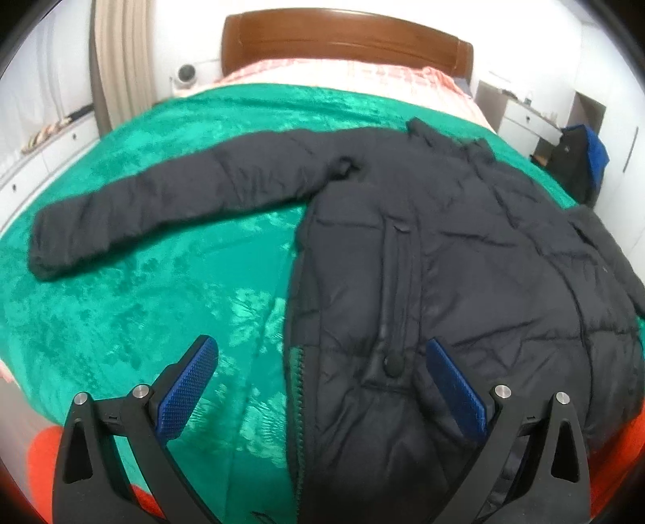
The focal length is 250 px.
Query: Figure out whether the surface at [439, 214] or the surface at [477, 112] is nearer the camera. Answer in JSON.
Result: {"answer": "surface at [439, 214]"}
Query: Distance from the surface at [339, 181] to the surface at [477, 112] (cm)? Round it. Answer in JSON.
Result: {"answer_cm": 160}
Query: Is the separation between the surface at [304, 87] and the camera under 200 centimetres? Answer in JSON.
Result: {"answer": true}
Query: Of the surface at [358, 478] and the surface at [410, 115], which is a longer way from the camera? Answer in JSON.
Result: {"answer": "surface at [410, 115]"}
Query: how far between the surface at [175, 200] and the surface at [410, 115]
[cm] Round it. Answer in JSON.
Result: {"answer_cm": 78}
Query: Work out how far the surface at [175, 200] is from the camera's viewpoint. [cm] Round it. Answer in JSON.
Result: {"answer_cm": 22}
